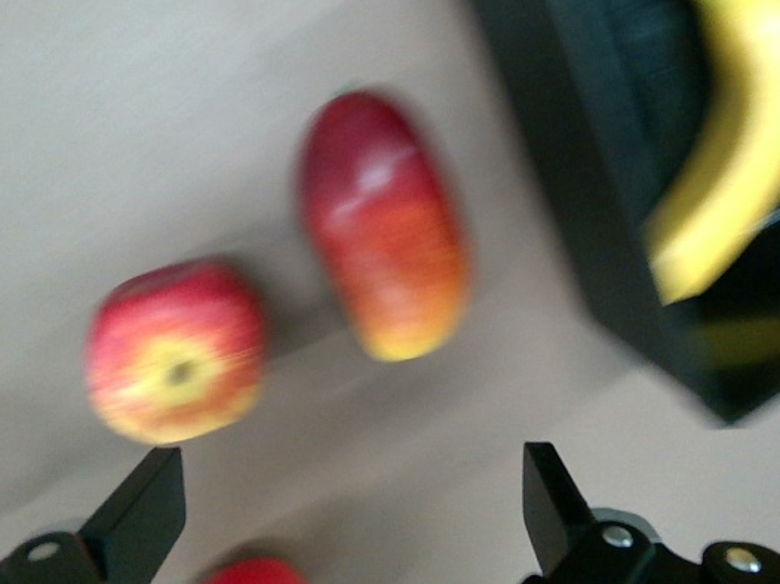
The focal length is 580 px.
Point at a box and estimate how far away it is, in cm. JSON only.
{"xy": [553, 159], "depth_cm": 26.1}
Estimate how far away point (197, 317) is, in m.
0.21
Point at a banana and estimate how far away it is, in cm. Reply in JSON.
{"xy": [746, 159], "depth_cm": 29.2}
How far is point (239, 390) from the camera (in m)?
0.22
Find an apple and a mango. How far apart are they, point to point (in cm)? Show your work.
Apple: pixel (177, 349), depth ≈ 20.8 cm
Mango: pixel (384, 224), depth ≈ 22.6 cm
Gap across the image ≈ 8.8 cm
Depth gap = 22.6 - 20.8 = 1.8 cm
Straight-line distance = √(gap across the image² + depth gap²) = √(8.8² + 1.8²) = 9.0 cm
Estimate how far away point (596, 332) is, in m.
0.33
